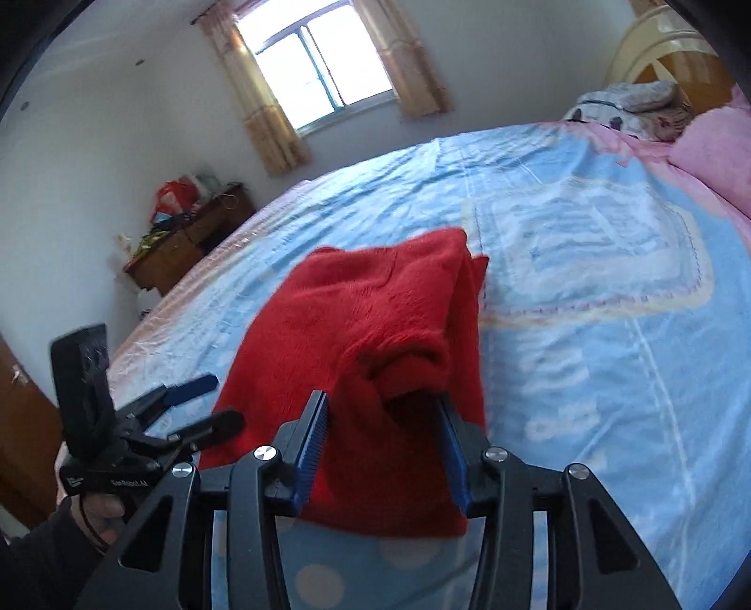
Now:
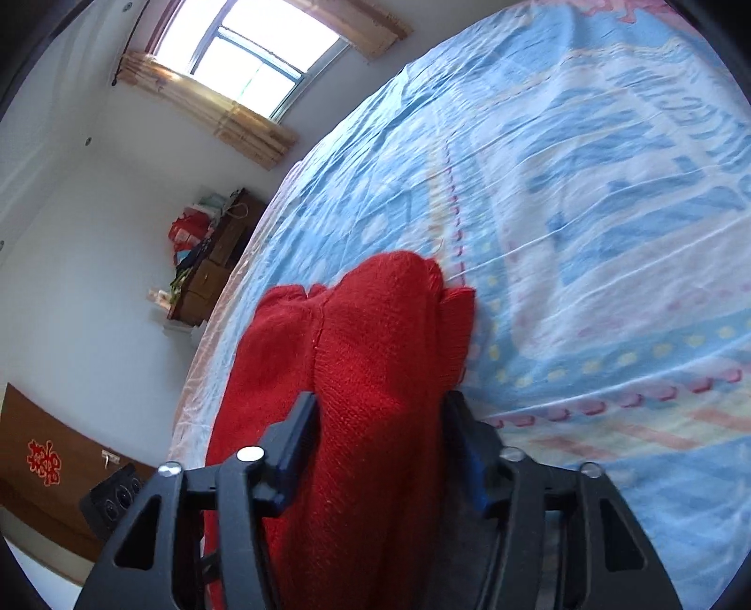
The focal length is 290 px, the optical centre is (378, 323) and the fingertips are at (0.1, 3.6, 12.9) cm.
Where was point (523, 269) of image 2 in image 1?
[515, 263]
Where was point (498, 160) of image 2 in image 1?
[507, 220]
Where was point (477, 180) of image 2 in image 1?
[493, 226]
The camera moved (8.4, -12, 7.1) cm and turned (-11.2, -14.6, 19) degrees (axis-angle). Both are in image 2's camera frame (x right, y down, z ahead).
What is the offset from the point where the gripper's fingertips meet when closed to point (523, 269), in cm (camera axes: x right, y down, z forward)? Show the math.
Match in image 1: (515, 263)
Lens distortion: too large to triangulate
Depth ≈ 11.3 cm
Right of the camera ≈ 6.3 cm
Down from the camera ≈ -2.3 cm
From the fingertips = (right, down, depth) − fingertips = (6.3, -2.3, 11.3) − (0.1, 3.6, 12.9) = (6.2, -5.9, -1.6) cm
Between the fingers? no
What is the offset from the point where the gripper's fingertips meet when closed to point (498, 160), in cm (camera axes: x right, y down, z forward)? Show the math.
Match in image 1: (507, 220)
Lens distortion: too large to triangulate
Depth ≈ 15.2 cm
Right of the camera ≈ 7.7 cm
Down from the camera ≈ -10.5 cm
From the fingertips = (right, down, depth) − fingertips = (7.7, -10.5, 15.2) − (0.1, 3.6, 12.9) = (7.6, -14.1, 2.3) cm
Between the fingers? no
